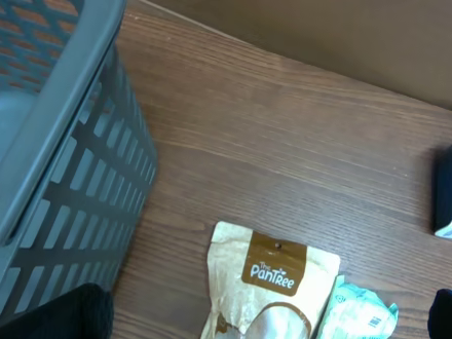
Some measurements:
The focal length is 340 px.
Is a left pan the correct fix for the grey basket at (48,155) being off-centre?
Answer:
yes
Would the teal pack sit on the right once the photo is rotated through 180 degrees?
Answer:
no
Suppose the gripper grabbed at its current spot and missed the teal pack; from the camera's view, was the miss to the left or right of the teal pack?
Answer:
left
